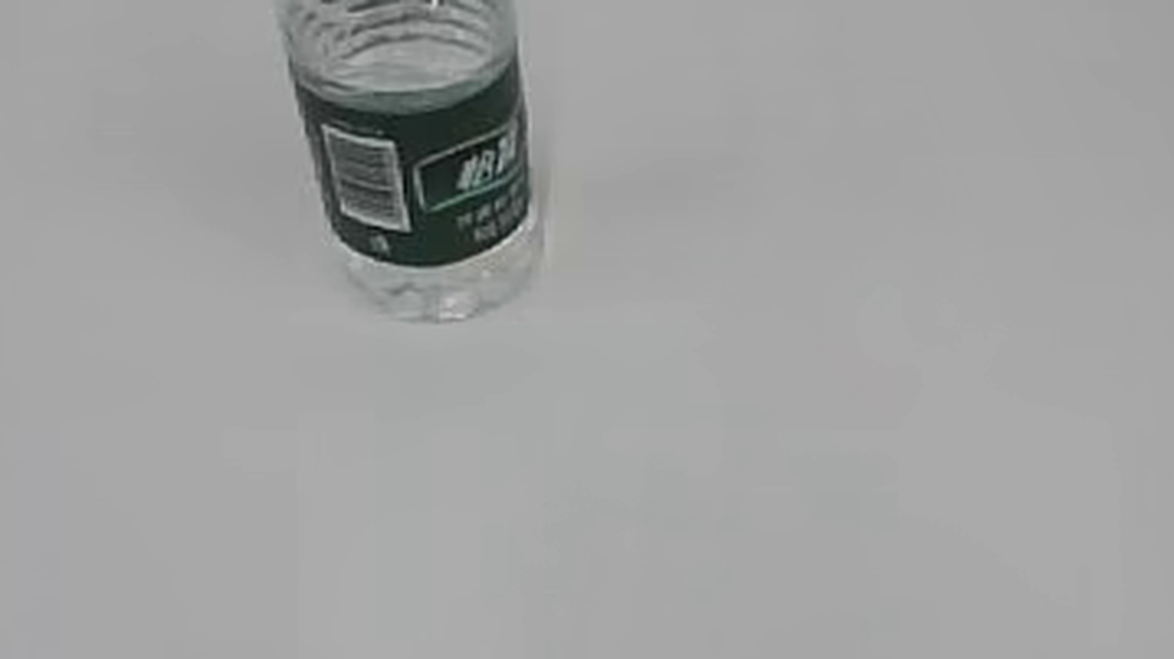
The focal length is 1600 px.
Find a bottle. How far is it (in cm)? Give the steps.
Position in the image: (408, 80)
Opposite edges: (288, 70), (516, 43)
Span in the image = √((516 - 288)² + (70 - 43)²) = 230 px
Physical span ≈ 5.7 cm
Depth = focal length · physical span / span in the image = 1600 · 5.7 / 230 = 39.7 cm
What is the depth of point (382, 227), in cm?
42.9
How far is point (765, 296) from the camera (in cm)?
46.6
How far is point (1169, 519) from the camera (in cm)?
41.3
